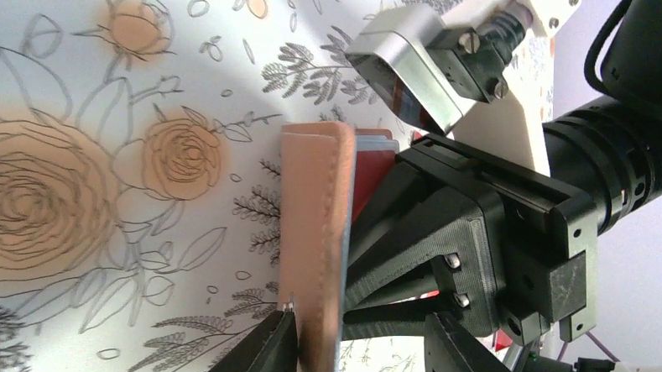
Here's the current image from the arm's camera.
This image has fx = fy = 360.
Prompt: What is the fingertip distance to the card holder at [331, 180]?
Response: 41 mm

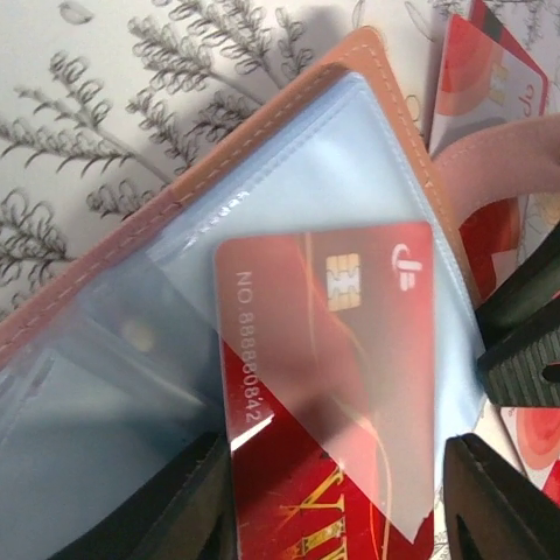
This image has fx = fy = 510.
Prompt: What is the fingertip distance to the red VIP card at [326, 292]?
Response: 32 mm

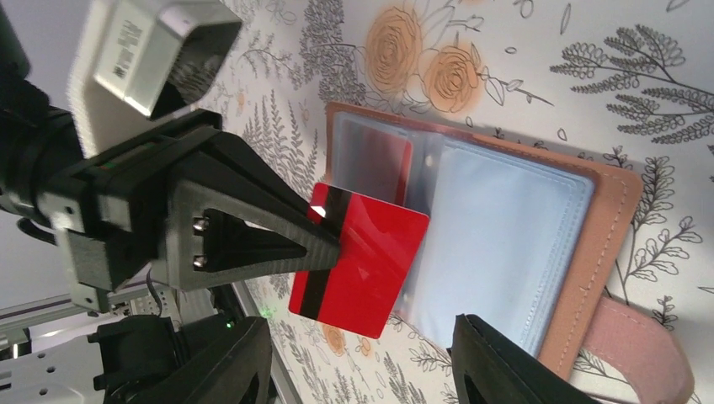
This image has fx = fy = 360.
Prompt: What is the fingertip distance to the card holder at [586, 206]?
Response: 79 mm

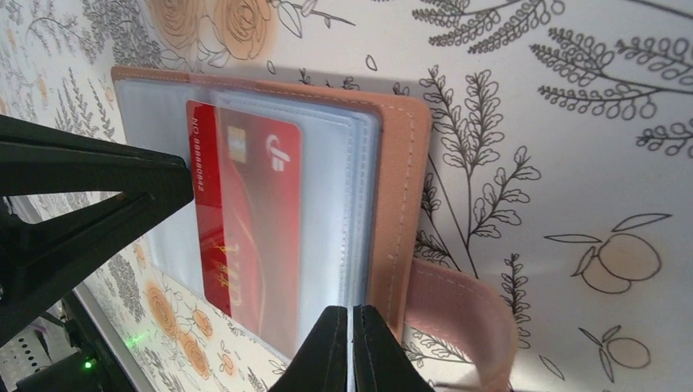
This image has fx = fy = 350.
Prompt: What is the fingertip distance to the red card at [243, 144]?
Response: 65 mm

